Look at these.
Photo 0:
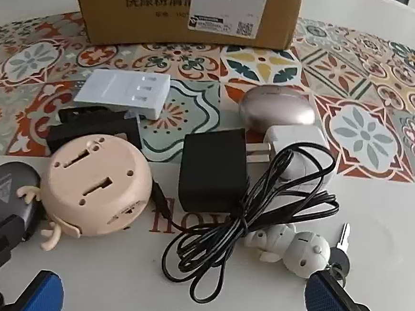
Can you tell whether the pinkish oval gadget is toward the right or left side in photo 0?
left
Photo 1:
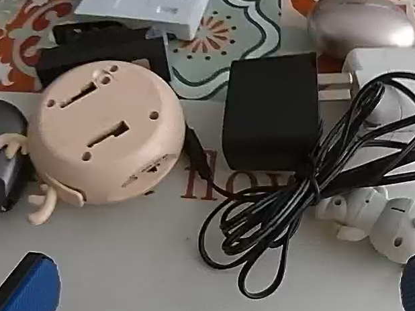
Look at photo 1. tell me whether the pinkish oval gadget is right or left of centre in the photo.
left
